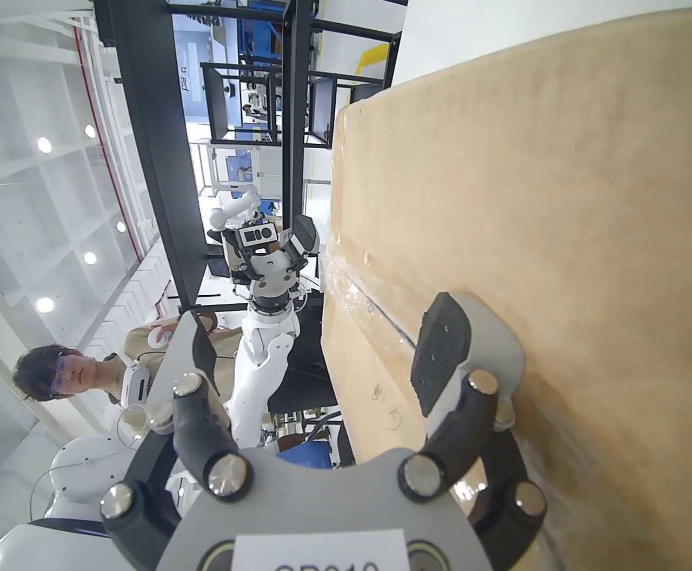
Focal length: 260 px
Prompt: Which is the more faraway one, the spot at pixel <64, 465> or the spot at pixel <532, 277>?
Response: the spot at pixel <64, 465>

Prompt: Checking: how far is the spot at pixel <441, 343> from my camera right now? Round it.
Response: 3 inches

Prompt: Which is the more distant of the spot at pixel <153, 87> and the spot at pixel <86, 373>?
Response: the spot at pixel <86, 373>

Prompt: Which lies at a shorter distance from the camera: the spot at pixel <395, 224> or the spot at pixel <461, 266>?
Response: the spot at pixel <461, 266>

